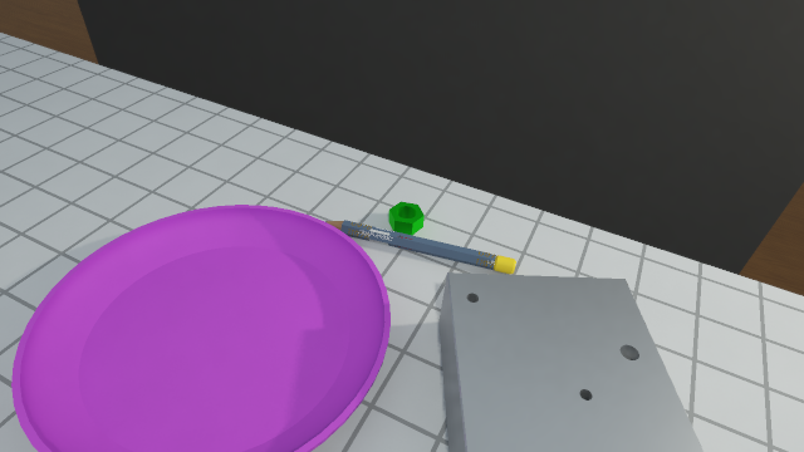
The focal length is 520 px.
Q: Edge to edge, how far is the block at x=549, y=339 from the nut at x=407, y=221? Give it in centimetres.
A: 6
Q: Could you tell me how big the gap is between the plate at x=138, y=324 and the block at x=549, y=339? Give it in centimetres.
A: 2
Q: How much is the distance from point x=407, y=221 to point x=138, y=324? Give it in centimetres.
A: 13
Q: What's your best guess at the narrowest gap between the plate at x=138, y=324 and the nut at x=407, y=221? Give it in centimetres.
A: 3
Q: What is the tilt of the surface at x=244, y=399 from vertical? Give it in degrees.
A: 90
